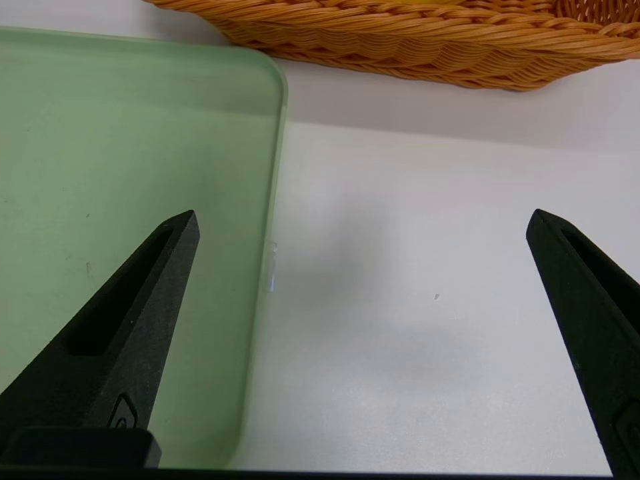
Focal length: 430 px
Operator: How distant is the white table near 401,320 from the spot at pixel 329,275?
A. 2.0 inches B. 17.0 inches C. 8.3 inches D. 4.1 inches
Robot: A. 2.0 inches
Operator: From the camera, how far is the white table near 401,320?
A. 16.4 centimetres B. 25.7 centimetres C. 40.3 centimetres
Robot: B. 25.7 centimetres
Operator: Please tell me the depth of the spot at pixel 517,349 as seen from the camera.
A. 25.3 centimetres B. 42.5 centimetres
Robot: A. 25.3 centimetres
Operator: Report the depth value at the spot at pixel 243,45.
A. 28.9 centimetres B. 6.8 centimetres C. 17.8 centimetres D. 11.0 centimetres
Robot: A. 28.9 centimetres
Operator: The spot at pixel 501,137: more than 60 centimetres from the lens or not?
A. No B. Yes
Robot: A. No
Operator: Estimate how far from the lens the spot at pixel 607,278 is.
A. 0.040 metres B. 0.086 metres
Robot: B. 0.086 metres
